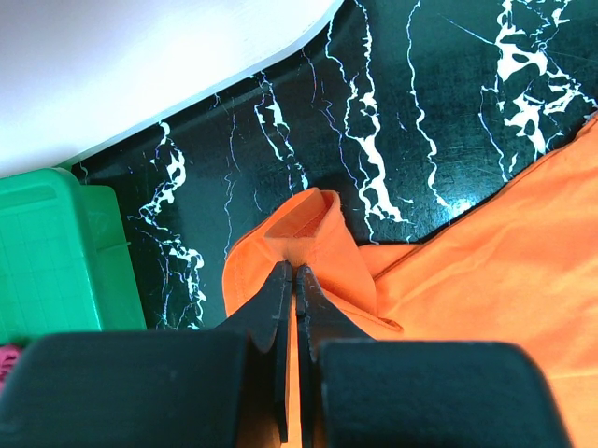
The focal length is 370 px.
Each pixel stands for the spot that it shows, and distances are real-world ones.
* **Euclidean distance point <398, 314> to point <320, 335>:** 0.193 m
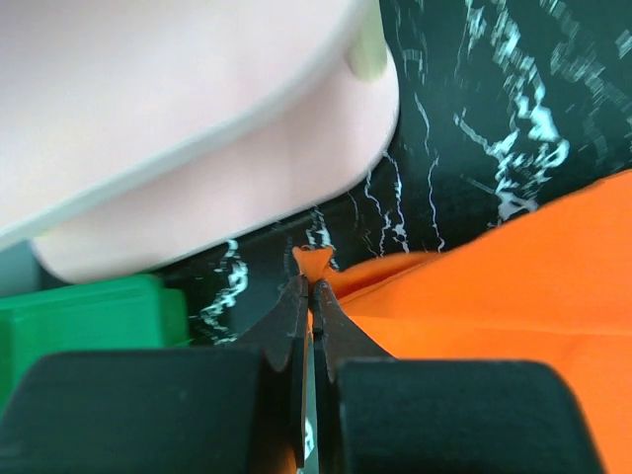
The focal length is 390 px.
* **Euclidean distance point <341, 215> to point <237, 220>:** 0.092 m
